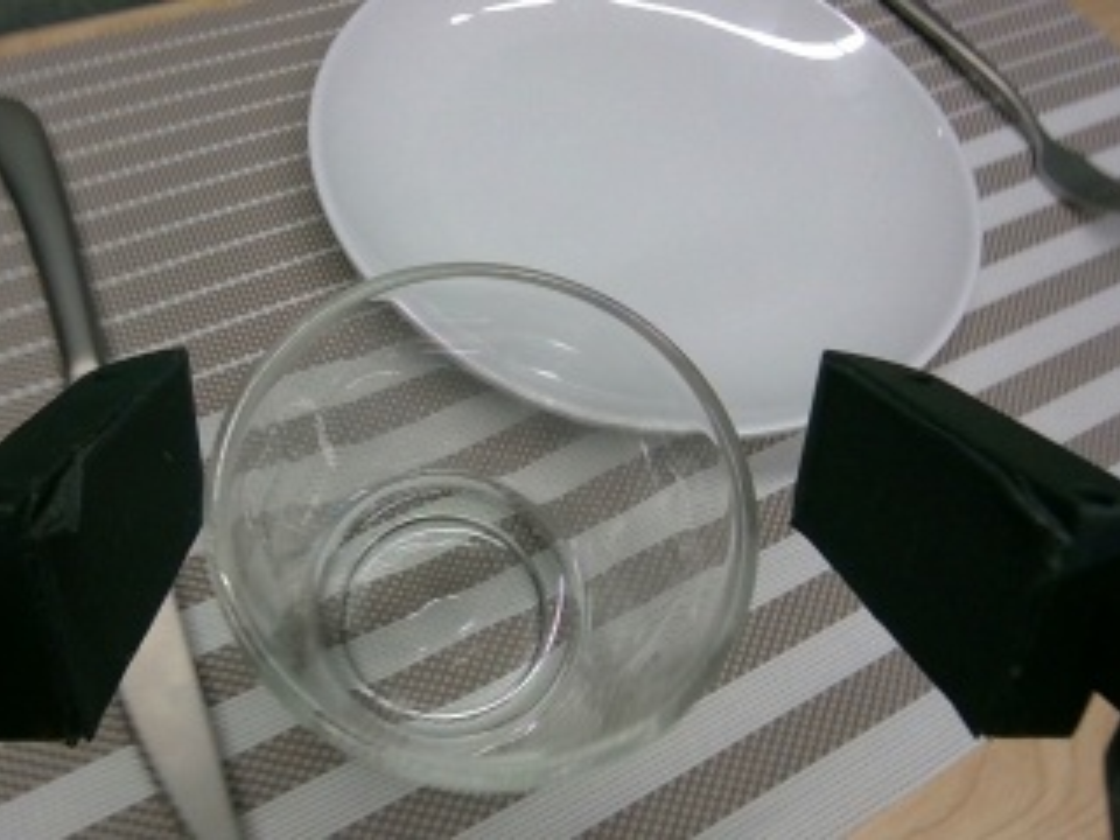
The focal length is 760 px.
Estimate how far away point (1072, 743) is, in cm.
17.6
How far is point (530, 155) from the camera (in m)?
0.235
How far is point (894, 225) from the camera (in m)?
0.229
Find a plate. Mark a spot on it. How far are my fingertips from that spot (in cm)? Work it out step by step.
Where the fingertips would meet: pixel (488, 387), depth: about 10.8 cm
Plate: pixel (687, 152), depth: about 24.2 cm
Ahead = object depth - fingertip depth = 24.2 - 10.8 = 13.4 cm
Right of the fingertips: about 6.9 cm
Down from the fingertips: about -8.1 cm
Distance = sqrt(ahead^2 + right^2 + down^2) = sqrt(13.4^2 + 6.9^2 + (-8.1)^2) = 17.1 cm
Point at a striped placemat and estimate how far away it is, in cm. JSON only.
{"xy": [824, 729], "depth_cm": 17.3}
